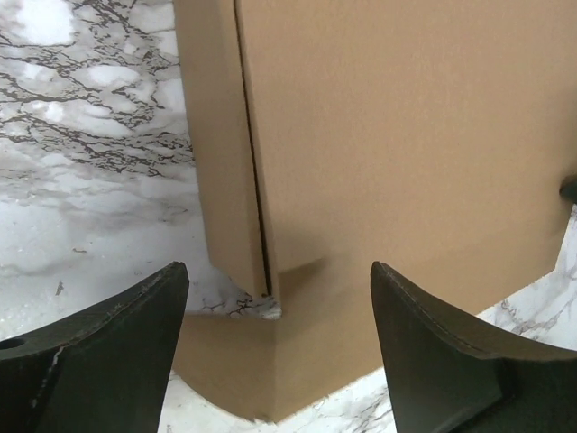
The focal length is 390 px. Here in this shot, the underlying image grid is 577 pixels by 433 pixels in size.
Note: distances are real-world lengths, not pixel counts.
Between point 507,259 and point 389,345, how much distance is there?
0.165 meters

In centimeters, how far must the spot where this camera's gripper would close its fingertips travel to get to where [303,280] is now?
1.1

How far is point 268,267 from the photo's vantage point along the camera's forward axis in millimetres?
144

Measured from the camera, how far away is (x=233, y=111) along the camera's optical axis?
0.426 ft

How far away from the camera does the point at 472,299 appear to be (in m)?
0.233

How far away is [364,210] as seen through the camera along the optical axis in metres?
0.159

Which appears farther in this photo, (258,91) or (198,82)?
(198,82)

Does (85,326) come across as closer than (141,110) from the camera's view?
Yes

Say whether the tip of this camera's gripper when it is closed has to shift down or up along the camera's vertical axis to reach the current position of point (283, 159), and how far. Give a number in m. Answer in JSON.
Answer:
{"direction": "up", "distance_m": 0.040}

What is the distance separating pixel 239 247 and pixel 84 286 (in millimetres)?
89

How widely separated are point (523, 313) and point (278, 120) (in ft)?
1.221

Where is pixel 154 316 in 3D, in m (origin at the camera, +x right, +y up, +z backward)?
(-0.039, -0.029, -0.113)

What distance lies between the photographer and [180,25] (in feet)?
0.588

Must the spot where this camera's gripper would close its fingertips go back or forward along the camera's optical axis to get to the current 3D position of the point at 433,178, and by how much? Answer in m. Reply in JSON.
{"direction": "forward", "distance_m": 0.030}

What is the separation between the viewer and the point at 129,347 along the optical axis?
0.317 ft

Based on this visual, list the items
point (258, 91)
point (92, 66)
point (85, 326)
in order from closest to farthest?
point (85, 326), point (258, 91), point (92, 66)

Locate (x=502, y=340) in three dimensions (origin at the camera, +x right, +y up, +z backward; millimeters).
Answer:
(41, -24, -74)

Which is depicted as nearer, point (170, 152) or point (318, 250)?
point (318, 250)

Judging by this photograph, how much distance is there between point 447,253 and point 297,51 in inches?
5.19

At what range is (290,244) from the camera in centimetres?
14.1

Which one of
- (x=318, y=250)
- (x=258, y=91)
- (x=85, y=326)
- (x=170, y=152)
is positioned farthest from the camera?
(x=170, y=152)

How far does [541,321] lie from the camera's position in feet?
1.321

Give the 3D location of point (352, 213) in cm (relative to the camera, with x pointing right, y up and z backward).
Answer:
(2.6, 0.1, -15.5)

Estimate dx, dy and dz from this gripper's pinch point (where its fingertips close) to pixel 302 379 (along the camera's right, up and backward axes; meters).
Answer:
(0.010, -0.049, -0.018)

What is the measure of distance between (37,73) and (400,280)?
0.550ft

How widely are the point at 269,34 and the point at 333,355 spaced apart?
0.131m

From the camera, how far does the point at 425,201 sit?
179 mm
